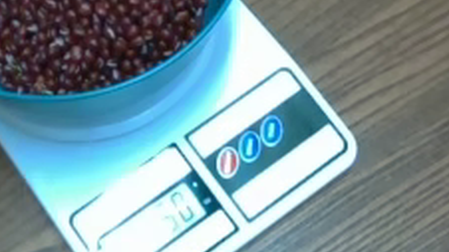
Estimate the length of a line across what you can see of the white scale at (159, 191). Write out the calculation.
Actual size ≈ 15.1 cm
Opposite edges: (46, 211), (282, 50)
Apparent size = sqrt((282 - 46)^2 + (211 - 50)^2) = 286 px
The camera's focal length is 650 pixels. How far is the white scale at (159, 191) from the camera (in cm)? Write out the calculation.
Depth = focal length * actual size / apparent size = 650 * 15.1 / 286 = 34.3 cm
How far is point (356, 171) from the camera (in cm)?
34.8
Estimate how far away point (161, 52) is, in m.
0.315
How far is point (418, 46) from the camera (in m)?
0.369
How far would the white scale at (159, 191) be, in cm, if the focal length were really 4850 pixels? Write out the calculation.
Depth = focal length * actual size / apparent size = 4850 * 15.1 / 286 = 256.1 cm
